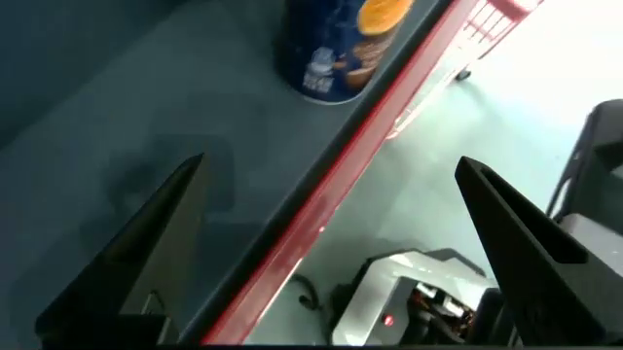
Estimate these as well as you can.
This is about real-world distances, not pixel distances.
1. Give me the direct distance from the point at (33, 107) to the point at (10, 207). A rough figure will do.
About 59mm.
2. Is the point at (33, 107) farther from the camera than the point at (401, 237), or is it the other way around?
The point at (401, 237).
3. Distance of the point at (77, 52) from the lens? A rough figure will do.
About 197mm.
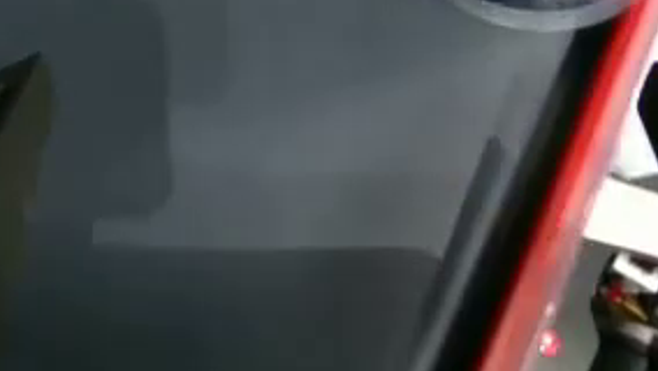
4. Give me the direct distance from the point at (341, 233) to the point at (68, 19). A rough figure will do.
About 68mm.
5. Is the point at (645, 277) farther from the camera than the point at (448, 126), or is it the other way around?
The point at (645, 277).
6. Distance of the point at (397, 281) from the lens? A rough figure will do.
About 141mm.
